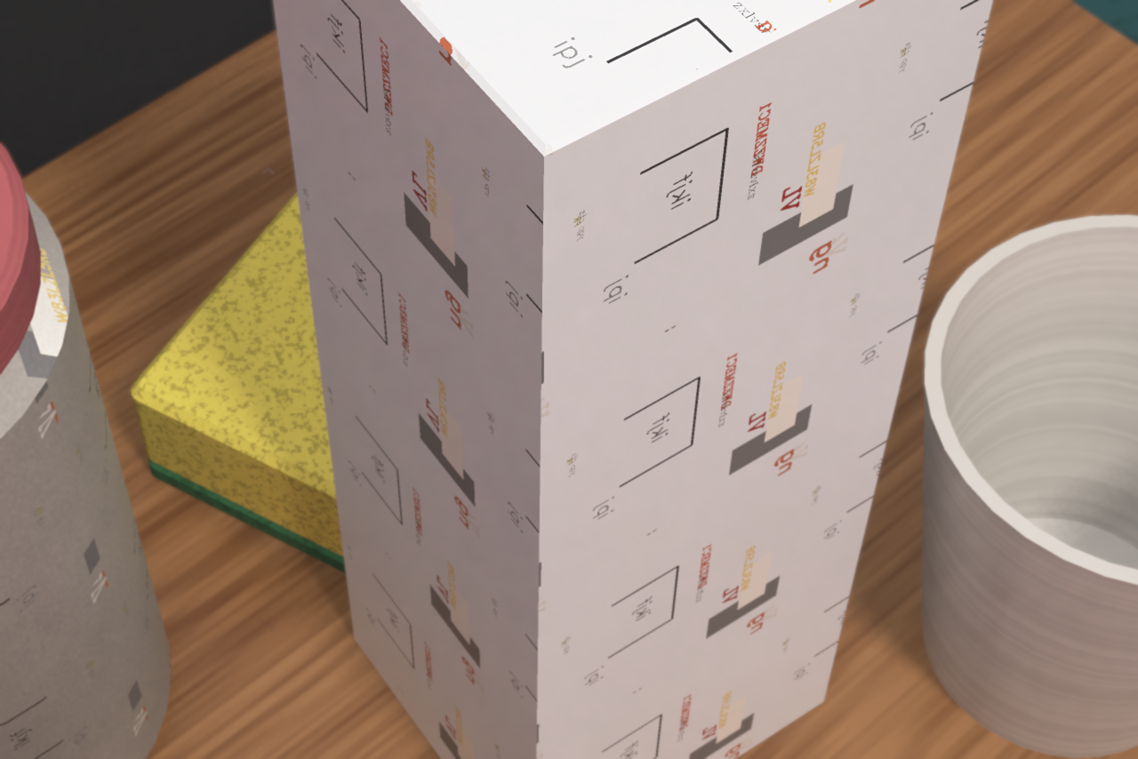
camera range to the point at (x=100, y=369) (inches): 19.5
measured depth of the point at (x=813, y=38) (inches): 10.5
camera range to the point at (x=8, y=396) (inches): 12.9
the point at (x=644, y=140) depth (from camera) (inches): 10.2
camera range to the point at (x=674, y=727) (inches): 15.9
